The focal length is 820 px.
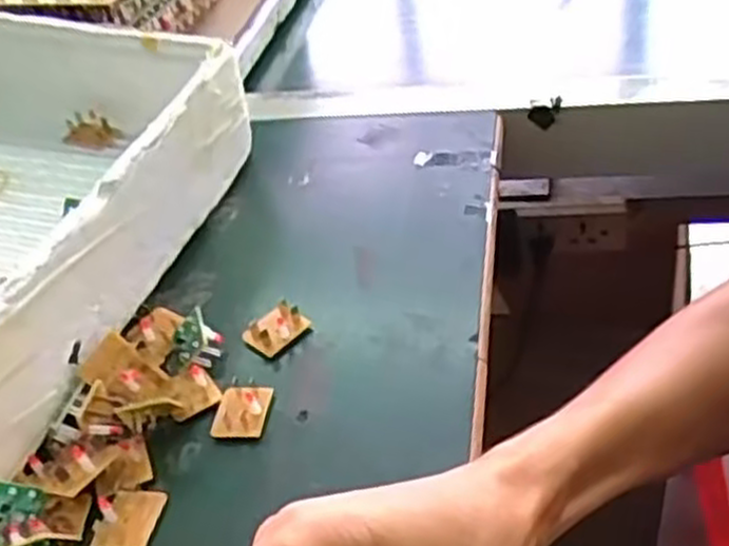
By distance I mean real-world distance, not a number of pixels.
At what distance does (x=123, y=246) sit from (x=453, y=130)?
0.230m

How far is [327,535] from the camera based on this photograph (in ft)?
0.750

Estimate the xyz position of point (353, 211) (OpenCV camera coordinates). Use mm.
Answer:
(-4, -37, 522)

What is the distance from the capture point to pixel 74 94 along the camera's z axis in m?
0.583

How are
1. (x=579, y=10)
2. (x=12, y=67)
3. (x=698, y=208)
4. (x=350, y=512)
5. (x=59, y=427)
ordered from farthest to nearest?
(x=579, y=10) → (x=698, y=208) → (x=12, y=67) → (x=59, y=427) → (x=350, y=512)

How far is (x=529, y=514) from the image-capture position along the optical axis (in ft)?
0.864

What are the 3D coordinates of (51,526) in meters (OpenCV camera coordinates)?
(-0.133, 0.111, 0.379)

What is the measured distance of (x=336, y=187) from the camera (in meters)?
0.540

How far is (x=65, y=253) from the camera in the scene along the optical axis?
0.412 meters

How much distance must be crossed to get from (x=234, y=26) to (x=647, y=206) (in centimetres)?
44.5

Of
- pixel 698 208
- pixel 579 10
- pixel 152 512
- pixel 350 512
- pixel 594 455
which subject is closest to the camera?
pixel 350 512

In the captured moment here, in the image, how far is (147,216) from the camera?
47.1 centimetres

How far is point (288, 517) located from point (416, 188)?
1.073 feet

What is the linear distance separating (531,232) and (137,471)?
570 mm

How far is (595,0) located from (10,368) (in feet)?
3.053

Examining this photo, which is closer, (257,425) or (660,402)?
(660,402)

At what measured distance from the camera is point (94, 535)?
1.225 feet

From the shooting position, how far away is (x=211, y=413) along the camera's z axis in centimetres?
42.0

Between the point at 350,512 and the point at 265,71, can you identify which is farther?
the point at 265,71

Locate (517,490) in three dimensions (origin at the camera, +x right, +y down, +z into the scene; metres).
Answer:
(0.052, 0.074, 0.270)

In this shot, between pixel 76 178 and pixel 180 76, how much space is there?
9.0 centimetres

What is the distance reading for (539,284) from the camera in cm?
89.3

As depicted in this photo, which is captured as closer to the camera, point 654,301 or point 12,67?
point 12,67
